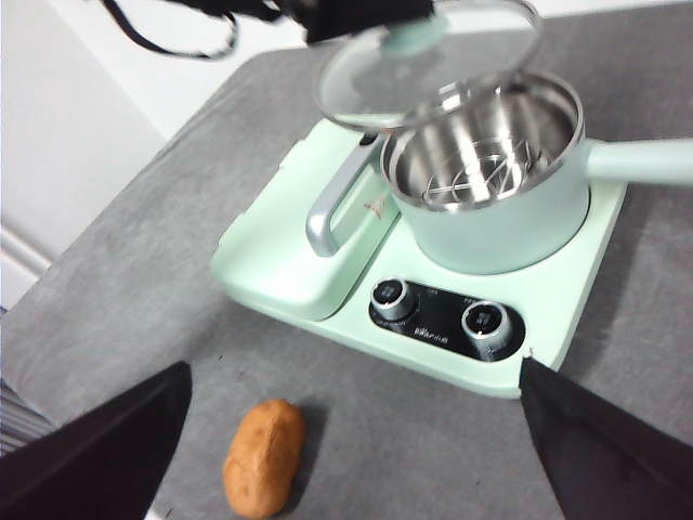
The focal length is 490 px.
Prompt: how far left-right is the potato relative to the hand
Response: left: 7.5 cm

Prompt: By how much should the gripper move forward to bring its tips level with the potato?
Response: 20.0 cm

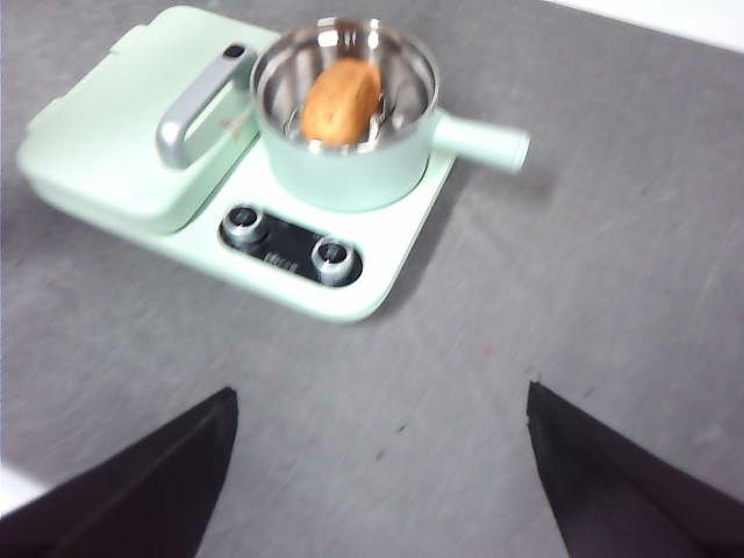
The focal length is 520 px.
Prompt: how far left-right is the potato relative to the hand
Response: left: 3.3 cm

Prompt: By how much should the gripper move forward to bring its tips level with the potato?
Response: 35.8 cm

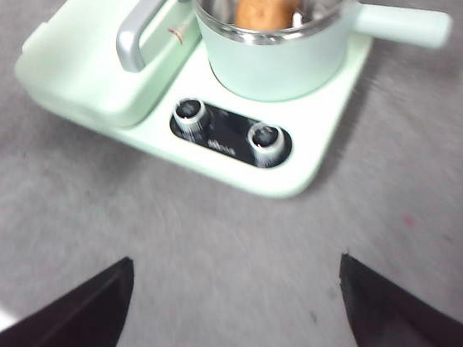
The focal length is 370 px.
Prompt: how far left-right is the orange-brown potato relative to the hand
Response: right: 3.0 cm

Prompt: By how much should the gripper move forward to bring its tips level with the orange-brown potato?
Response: 28.2 cm

